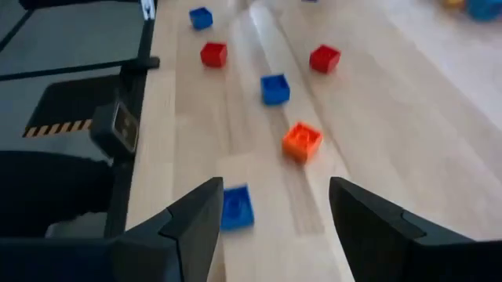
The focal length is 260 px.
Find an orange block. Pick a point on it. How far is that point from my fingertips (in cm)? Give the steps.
Where the fingertips would meet: pixel (277, 185), depth ~ 10.9 cm
Orange block: pixel (302, 141), depth ~ 26.8 cm
Ahead = object depth - fingertip depth = 26.8 - 10.9 = 15.9 cm
Right of the fingertips ~ 4.2 cm
Down from the fingertips ~ -2.0 cm
Straight-line distance = sqrt(ahead**2 + right**2 + down**2) = sqrt(15.9**2 + 4.2**2 + (-2.0)**2) = 16.6 cm
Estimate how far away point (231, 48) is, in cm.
42.0
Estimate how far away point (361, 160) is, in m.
0.276
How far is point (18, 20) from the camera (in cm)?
231.1
